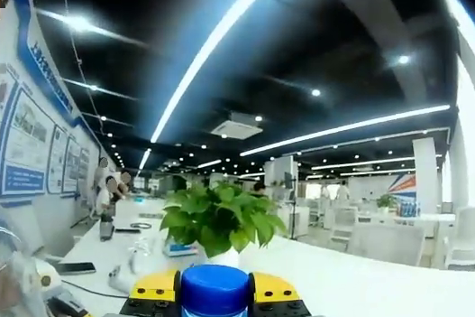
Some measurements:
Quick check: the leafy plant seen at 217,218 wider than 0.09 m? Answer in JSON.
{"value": true}

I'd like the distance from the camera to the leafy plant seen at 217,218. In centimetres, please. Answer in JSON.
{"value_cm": 50.4}

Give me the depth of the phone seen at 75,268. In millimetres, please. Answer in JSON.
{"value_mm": 423}

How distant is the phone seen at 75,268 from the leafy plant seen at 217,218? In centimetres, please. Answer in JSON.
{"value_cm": 47.9}

